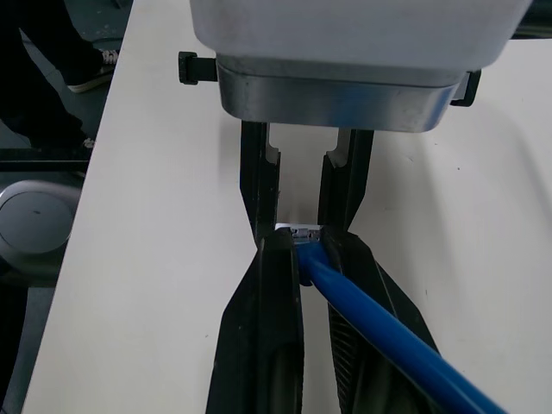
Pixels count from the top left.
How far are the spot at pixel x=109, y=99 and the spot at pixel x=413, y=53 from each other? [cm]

~20 centimetres.

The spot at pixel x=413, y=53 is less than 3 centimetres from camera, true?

No.

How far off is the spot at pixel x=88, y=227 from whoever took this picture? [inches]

~7 inches.

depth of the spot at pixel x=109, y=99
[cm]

~20 centimetres.

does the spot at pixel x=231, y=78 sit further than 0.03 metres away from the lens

Yes.

